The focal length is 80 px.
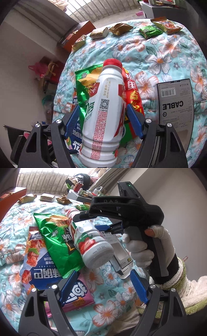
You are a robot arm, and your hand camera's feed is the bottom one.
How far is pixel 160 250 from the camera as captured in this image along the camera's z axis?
11.8cm

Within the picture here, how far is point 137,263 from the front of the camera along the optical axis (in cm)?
13.3

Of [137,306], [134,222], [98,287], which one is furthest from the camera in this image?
[137,306]

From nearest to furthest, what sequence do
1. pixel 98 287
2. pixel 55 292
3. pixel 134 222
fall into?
pixel 55 292, pixel 134 222, pixel 98 287

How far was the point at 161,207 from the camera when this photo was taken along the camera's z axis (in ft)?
3.911

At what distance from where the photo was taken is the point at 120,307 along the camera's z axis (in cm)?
17.5

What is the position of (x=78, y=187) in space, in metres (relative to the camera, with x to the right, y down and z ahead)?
(-0.389, -0.944, 0.872)

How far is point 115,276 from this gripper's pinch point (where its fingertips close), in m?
0.128

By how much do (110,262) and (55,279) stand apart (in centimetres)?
18.6

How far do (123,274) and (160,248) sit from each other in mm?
179

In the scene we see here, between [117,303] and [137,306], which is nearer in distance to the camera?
[117,303]

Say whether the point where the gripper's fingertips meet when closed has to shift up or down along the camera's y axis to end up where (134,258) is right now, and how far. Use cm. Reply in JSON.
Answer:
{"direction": "up", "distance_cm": 2.1}

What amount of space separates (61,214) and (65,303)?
309mm

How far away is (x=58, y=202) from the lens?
0.299 m

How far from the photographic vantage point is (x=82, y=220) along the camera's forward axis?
140mm

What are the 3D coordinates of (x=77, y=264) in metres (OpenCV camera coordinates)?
(-0.057, 0.031, 0.167)

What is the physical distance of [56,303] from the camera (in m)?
0.048

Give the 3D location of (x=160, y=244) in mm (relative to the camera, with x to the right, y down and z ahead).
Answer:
(104, -11, 118)

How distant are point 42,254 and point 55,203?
292 mm

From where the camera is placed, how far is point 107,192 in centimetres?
124.9

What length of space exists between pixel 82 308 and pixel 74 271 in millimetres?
93

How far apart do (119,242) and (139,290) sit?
0.844 feet

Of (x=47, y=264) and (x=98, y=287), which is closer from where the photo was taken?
(x=47, y=264)

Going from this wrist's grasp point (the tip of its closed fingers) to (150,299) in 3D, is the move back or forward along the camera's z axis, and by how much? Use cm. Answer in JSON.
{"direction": "back", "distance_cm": 7.7}

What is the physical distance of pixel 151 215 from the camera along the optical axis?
101 mm

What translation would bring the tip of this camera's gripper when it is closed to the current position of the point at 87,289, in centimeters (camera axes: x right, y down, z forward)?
(-3.6, 5.0, 2.4)
